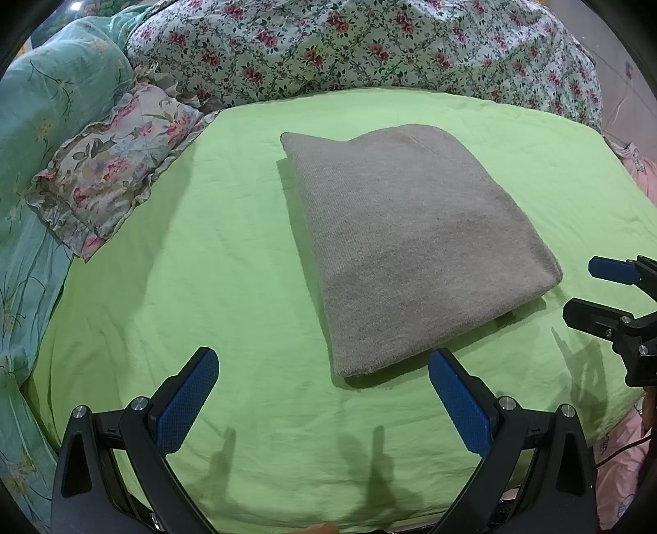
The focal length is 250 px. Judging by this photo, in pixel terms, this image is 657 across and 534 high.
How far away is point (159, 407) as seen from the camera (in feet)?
0.21

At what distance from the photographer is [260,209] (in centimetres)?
31.3

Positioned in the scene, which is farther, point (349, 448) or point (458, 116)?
point (458, 116)

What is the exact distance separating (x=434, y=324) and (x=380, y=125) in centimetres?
36.4

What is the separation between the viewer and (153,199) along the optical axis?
0.37 m

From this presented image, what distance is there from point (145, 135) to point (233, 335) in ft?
1.47

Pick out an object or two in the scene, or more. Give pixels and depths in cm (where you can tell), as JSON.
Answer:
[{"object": "floral quilt", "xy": [370, 46]}, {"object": "frilled floral pillow", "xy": [111, 172]}, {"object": "folded grey garment", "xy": [411, 246], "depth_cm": 19.1}]

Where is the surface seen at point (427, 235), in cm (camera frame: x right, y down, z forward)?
(8.5, -3.2, 19.5)

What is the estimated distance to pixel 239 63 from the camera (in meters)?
0.39

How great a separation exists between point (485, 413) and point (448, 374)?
1.19 inches

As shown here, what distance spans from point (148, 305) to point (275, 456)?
219 mm

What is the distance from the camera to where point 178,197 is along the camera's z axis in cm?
35.8

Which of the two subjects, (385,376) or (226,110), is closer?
(385,376)

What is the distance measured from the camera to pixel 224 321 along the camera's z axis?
230 mm

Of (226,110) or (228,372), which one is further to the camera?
(226,110)

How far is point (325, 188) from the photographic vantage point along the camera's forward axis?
0.759ft

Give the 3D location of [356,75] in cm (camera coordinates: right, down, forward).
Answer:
(7.2, -44.4, 43.8)

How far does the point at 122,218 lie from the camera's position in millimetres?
357
